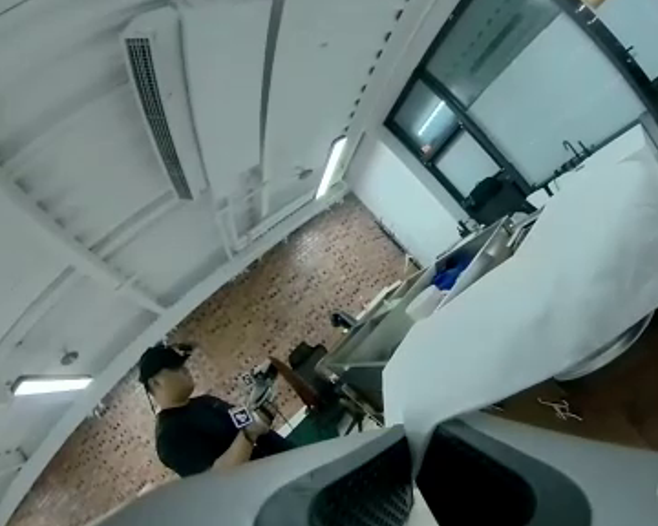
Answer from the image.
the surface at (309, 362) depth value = 306cm
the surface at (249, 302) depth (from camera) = 392cm
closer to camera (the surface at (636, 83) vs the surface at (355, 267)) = The surface at (636, 83)
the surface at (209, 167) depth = 202cm
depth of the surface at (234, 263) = 396cm
